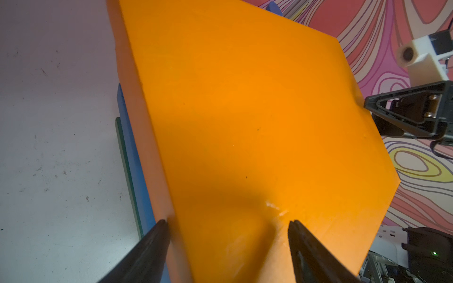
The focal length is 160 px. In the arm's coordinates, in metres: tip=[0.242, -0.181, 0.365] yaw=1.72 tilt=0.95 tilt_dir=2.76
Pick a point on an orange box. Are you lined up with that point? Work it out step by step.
Orange box: at (260, 145)
Where the gripper would land, going straight down: (226, 228)
Offset right in the image ≈ 0.019 m
Offset up in the image ≈ 0.048 m
Image right, in the arm's axes = (cos(yaw), sin(yaw)) = (cos(1.72), sin(1.72)) = (-0.149, 0.989)
Image up, in the arm's axes = (-sin(yaw), cos(yaw)) = (-0.989, -0.149)
Move = offset right × image right + offset up × image up = 0.019 × (-0.149, 0.989) + 0.048 × (-0.989, -0.149) = (-0.050, 0.012) m
Target = tip + move = (0.242, -0.181) + (-0.050, 0.012) = (0.192, -0.169) m
Length of the move = √((-0.050)² + 0.012²) = 0.051 m
Lined up (within 0.02 m)? 0.051 ≥ 0.02, so no
